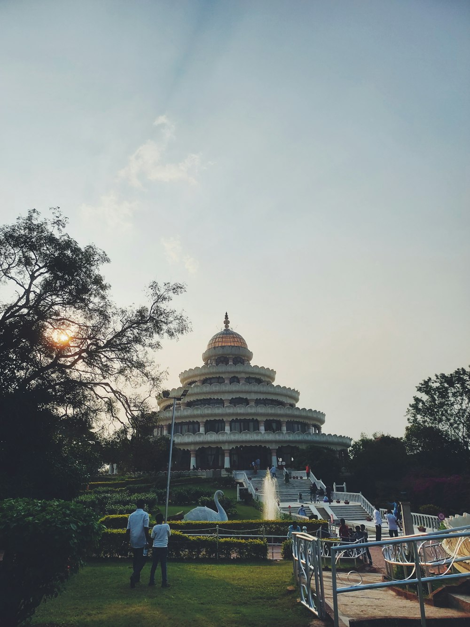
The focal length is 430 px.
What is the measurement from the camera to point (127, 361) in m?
19.3

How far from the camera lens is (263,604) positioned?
8414mm

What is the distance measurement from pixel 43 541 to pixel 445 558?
23.5ft

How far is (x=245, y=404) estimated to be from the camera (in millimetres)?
50219

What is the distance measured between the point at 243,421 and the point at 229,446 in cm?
379

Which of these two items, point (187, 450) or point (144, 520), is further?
point (187, 450)

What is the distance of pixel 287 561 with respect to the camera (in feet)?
47.5

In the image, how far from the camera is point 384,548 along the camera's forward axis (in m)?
9.44

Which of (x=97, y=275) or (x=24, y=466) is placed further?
(x=97, y=275)

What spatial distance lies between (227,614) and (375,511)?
1323 cm

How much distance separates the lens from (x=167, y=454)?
40.4 metres

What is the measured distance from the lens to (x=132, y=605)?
8.18 meters

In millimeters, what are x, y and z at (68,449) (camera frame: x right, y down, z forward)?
(-6775, 5523, 17484)

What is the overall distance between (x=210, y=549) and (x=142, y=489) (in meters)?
21.2

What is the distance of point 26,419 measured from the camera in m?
15.1

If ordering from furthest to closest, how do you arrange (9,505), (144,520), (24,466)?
1. (24,466)
2. (144,520)
3. (9,505)

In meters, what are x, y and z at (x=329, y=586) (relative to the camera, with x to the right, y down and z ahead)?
(2.01, 5.81, 9.15)

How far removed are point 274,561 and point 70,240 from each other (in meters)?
14.8

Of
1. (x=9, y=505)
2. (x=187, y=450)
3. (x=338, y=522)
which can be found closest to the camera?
(x=9, y=505)

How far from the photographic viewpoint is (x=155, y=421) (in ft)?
64.7

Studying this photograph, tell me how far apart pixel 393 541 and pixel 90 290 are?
1622cm

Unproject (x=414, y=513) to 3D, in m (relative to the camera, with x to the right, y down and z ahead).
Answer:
(9.90, 11.03, 23.73)

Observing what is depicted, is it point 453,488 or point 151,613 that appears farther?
point 453,488
